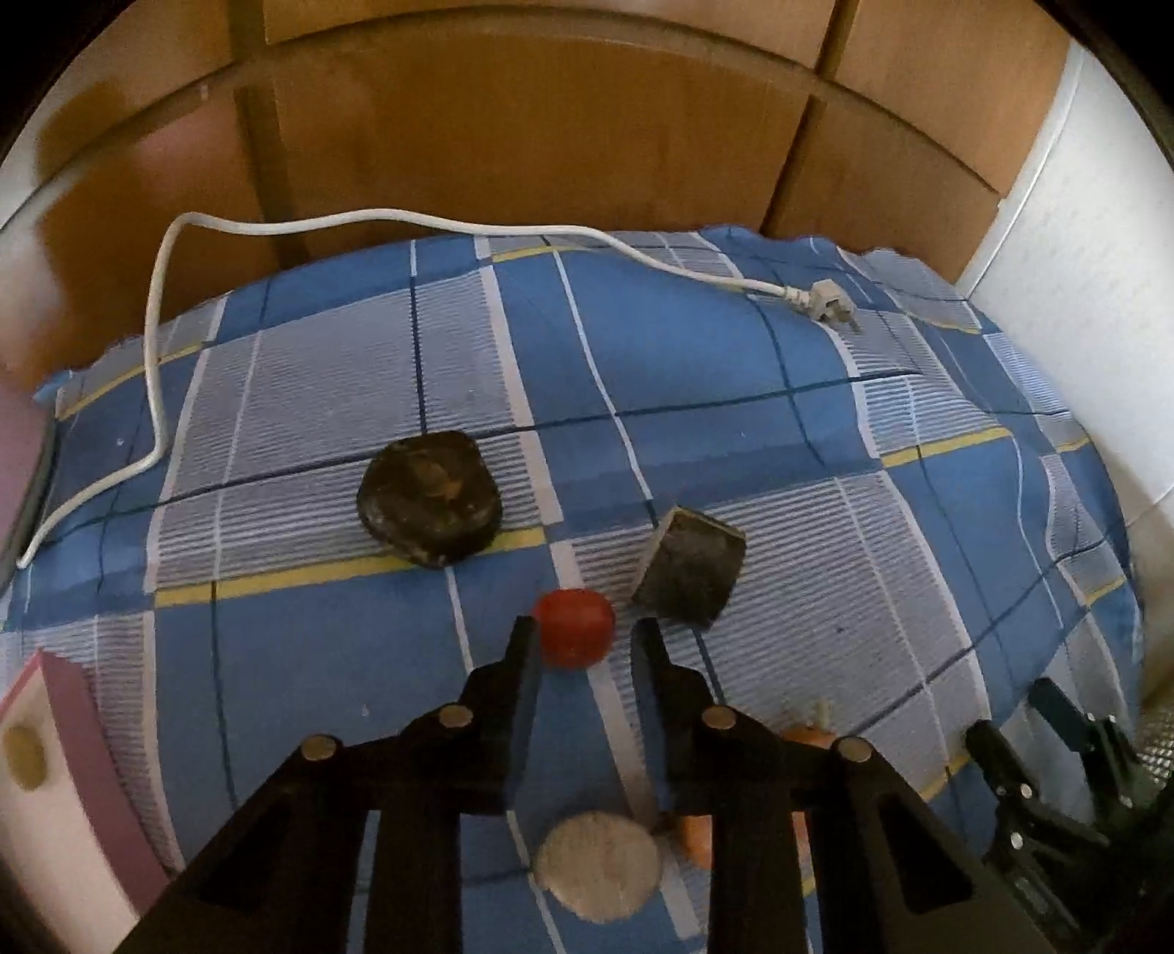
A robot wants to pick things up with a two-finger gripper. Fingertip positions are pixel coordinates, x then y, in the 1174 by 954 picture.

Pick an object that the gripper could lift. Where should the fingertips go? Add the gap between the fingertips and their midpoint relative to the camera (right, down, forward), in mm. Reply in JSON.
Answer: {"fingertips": [[341, 545], [525, 482]], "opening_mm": 69, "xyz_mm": [-52, 0, 149]}

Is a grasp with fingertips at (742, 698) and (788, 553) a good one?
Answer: No

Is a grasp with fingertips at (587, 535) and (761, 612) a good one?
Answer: Yes

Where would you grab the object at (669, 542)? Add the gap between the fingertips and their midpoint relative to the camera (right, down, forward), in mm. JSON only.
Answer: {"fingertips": [[608, 552], [740, 605]], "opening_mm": 49, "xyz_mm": [31, 23, 149]}

